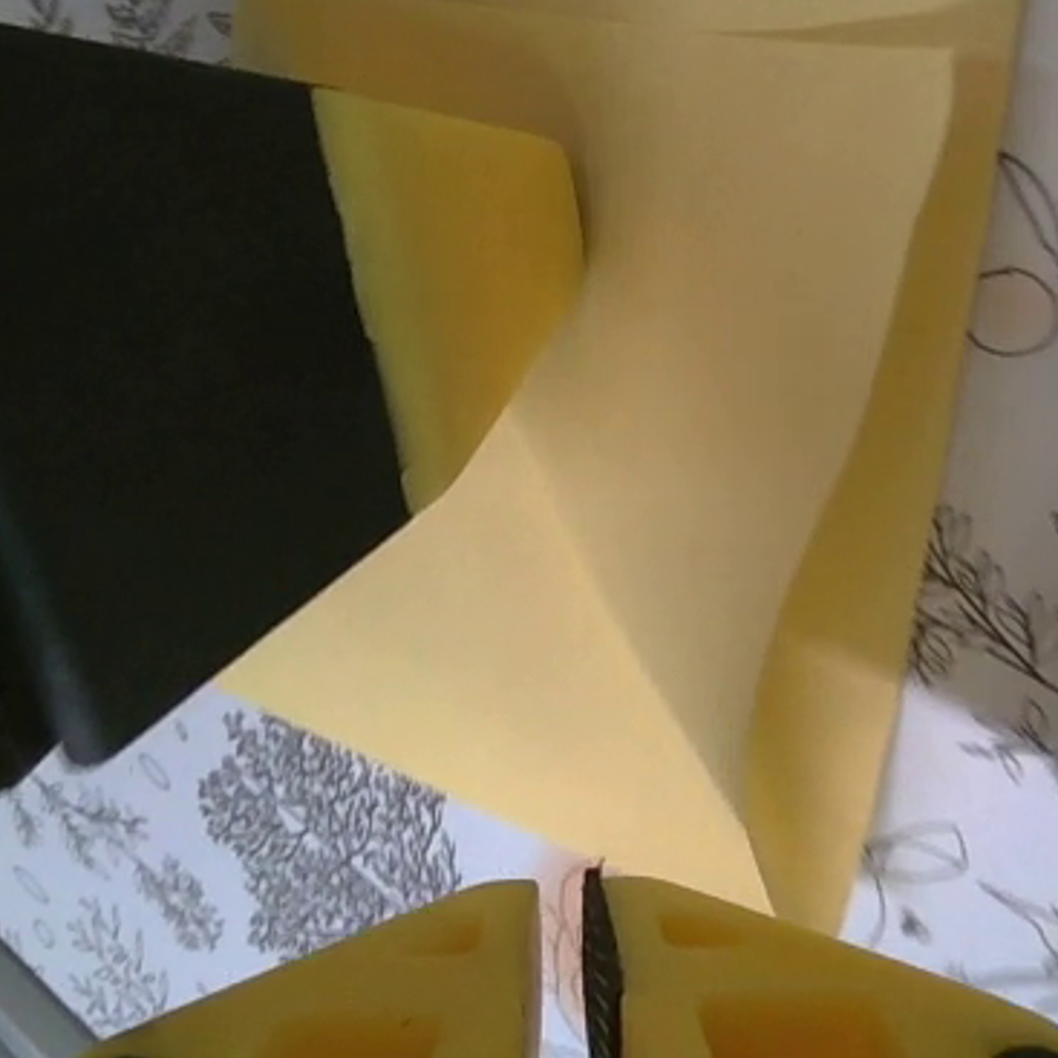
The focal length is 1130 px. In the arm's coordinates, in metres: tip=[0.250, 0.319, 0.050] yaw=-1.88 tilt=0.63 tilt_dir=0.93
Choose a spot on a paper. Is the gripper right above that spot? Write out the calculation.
Paper: at (719, 526)
Where the gripper would land: (766, 746)
Error right in the image ~ -0.006 m
Error up in the image ~ 0.024 m
Image right, in the arm's axes = (cos(yaw), sin(yaw)) = (cos(-1.88), sin(-1.88)) = (-0.304, -0.953)
Image up, in the arm's axes = (-sin(yaw), cos(yaw)) = (0.953, -0.304)
Move = error right * image right + error up * image up = -0.006 * (-0.304, -0.953) + 0.024 * (0.953, -0.304) = (0.025, -0.002) m
Goal = tip + move = (0.250, 0.319) + (0.025, -0.002) = (0.275, 0.317) m
Distance to move = sqrt(0.025**2 + (-0.002)**2) = 0.025 m
Lined up (within 0.02 m)? 0.025 >= 0.02, so no
